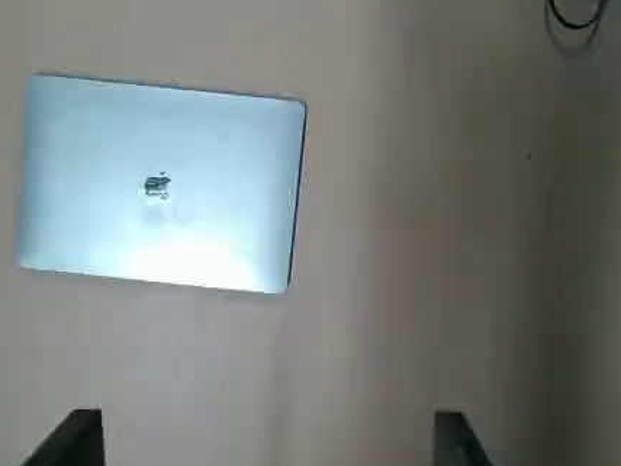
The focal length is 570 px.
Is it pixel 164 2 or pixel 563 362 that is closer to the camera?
pixel 164 2

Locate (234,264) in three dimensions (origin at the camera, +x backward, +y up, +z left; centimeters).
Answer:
(-62.8, -3.6, 8.5)

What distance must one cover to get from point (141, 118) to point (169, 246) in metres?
0.143

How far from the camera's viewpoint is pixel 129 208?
2.033 feet

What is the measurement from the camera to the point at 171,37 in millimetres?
610

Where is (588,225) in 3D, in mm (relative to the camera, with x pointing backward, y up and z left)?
(-639, 8, -314)

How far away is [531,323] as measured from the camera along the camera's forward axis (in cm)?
64.5

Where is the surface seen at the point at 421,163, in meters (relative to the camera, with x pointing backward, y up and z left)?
(-0.629, 0.077, -0.123)

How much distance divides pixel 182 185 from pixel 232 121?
90 mm

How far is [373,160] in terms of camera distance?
62.7 centimetres

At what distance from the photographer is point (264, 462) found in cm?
64.7

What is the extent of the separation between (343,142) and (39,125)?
0.333 m

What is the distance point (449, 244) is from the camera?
636mm

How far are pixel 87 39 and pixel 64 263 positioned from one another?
0.809ft

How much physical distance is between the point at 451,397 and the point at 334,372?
139 mm

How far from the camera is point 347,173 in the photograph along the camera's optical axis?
627 millimetres

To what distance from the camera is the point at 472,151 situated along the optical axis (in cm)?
63.0

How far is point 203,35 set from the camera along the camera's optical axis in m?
0.611

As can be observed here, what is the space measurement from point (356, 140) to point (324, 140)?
3.5cm
